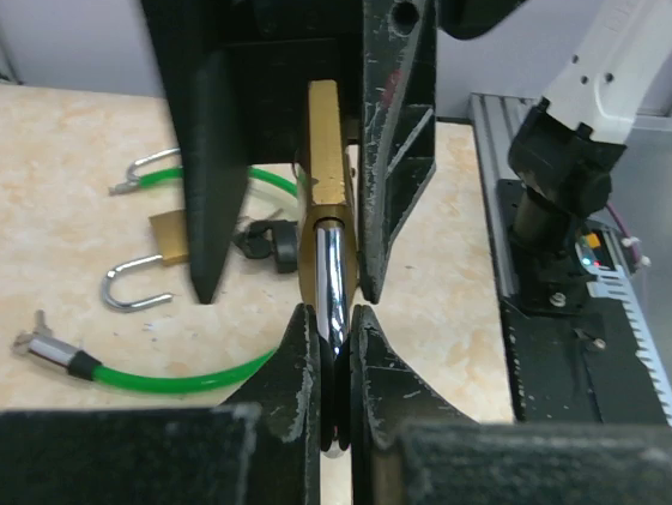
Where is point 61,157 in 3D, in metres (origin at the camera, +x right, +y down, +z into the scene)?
(-0.336, -0.116, 0.630)

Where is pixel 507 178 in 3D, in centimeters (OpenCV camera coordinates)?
(20.6, -8.9, 62.0)

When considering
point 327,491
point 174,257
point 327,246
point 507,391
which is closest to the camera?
point 327,246

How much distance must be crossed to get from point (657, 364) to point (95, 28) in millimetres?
816

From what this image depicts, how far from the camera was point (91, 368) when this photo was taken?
41.1 cm

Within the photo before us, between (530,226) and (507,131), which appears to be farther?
(507,131)

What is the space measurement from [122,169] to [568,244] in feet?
1.65

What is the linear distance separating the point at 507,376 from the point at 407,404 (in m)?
0.39

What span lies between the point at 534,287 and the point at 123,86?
68.0 cm

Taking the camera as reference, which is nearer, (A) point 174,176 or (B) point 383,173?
(B) point 383,173

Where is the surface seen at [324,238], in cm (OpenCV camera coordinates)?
(-0.3, -0.4, 13.0)

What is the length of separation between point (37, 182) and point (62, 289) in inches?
7.16

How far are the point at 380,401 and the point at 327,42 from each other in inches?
4.93

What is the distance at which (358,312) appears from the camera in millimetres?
136

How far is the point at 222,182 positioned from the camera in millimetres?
162

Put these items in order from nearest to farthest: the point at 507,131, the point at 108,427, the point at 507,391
the point at 108,427 → the point at 507,391 → the point at 507,131

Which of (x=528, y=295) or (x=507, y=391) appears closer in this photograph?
(x=507, y=391)

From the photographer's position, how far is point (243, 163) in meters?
0.18

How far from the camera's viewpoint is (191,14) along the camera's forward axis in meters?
0.15

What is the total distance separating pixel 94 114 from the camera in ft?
2.30

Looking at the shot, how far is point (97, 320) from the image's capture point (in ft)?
1.51

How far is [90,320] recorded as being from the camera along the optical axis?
461 mm

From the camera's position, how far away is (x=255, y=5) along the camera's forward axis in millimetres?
165
